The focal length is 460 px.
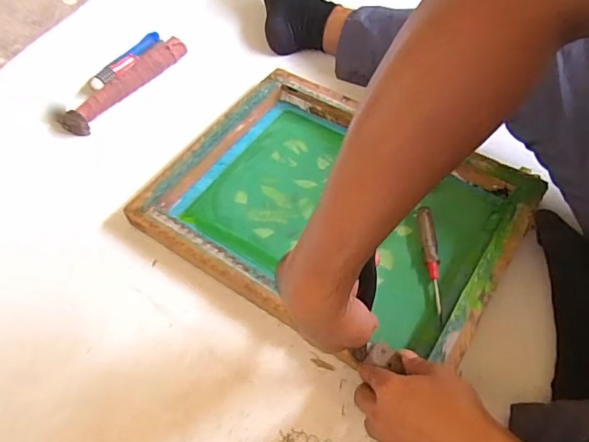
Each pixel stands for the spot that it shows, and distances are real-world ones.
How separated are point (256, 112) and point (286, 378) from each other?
410 millimetres

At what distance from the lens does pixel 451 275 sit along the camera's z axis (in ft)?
1.946

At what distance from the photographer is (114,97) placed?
30.06 inches

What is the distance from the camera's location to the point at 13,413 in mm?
495

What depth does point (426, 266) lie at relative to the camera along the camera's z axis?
585 millimetres

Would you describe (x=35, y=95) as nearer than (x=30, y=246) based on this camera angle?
No

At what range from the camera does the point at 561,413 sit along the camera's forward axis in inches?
17.58

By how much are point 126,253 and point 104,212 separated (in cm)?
9.8

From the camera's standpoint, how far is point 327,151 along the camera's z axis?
2.322 ft

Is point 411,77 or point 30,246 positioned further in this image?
point 30,246

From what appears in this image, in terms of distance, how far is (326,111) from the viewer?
0.734 metres

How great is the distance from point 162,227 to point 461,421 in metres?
0.414

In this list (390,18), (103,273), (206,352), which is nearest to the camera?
(206,352)

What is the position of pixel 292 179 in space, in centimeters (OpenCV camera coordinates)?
(-0.3, -6.2, 68.3)

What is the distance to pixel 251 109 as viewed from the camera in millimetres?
726

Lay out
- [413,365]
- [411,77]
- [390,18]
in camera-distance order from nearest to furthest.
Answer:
[411,77]
[413,365]
[390,18]

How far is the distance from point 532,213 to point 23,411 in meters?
0.634

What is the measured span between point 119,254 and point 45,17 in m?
0.657

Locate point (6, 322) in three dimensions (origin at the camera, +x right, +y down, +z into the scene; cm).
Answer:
(-34.7, 12.2, 56.0)

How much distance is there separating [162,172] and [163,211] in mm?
57

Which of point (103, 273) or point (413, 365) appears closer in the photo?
point (413, 365)

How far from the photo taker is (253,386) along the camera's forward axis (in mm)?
520

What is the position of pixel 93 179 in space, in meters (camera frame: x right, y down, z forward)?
(-0.308, -0.064, 0.713)
